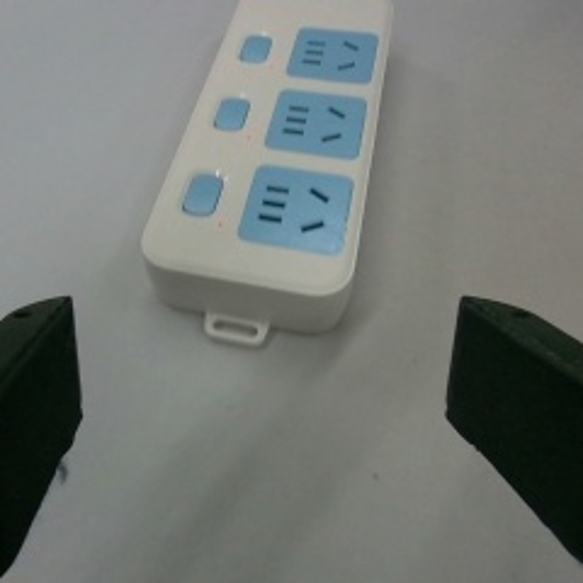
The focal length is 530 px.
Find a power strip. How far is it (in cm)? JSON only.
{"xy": [251, 239], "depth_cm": 17.4}
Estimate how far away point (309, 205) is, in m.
0.179
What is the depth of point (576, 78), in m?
0.251
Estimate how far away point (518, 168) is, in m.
0.223
